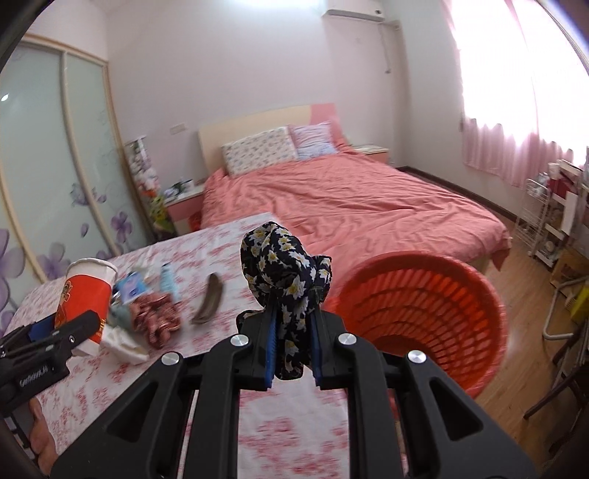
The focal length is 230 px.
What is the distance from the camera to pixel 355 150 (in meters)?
2.05

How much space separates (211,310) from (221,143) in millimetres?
2085

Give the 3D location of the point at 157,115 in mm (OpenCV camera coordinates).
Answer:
(-1379, -1258, 1738)

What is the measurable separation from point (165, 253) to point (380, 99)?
2.89 meters

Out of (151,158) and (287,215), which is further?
(151,158)

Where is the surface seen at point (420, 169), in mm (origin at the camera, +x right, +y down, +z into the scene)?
(1690, -934, 2577)

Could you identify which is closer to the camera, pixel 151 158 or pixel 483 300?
pixel 483 300

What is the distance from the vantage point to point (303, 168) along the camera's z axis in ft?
5.99

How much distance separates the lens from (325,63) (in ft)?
6.36

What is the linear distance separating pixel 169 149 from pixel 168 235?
91.7 cm

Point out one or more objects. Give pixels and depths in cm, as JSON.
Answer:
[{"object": "small bottle", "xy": [168, 278], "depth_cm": 36.9}, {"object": "blue packet", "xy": [129, 289], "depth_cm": 31.2}, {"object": "red patterned scrunchie", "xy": [157, 317], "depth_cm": 26.0}, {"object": "brown hair clip", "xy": [210, 302], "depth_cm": 31.7}, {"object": "pink bed", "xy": [350, 206], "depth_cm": 112.1}, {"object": "orange basket", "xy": [423, 313], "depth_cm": 38.2}]

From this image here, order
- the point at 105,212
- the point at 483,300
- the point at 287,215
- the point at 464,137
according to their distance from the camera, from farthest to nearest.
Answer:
the point at 464,137, the point at 105,212, the point at 287,215, the point at 483,300

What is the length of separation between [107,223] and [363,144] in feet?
9.29

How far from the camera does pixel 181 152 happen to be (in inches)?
78.94

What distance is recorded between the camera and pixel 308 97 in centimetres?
209.9

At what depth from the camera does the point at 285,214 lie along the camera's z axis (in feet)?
3.77

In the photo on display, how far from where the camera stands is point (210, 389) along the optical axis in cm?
5.1

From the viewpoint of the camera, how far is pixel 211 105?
6.168 ft
